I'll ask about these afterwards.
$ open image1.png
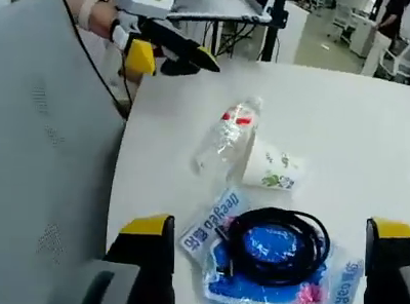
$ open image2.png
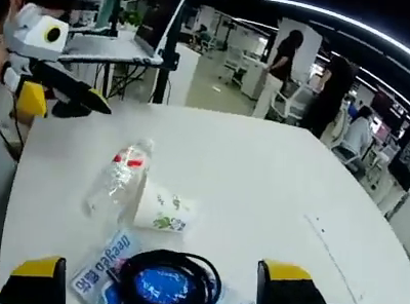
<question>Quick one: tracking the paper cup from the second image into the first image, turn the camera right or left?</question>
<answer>right</answer>
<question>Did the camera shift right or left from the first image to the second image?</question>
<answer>right</answer>
